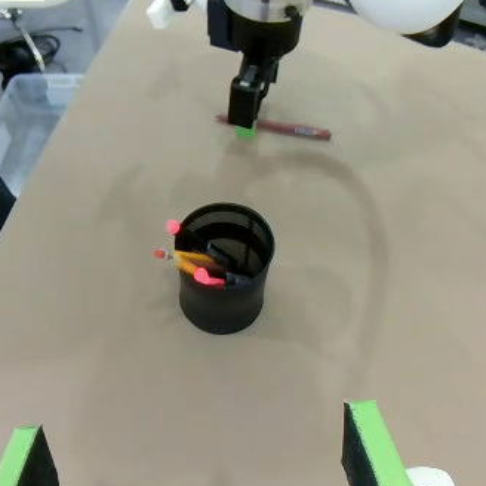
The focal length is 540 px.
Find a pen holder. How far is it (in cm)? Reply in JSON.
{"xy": [227, 230], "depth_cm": 47.9}
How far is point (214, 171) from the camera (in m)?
0.60
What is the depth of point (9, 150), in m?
1.79
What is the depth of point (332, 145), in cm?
61.6
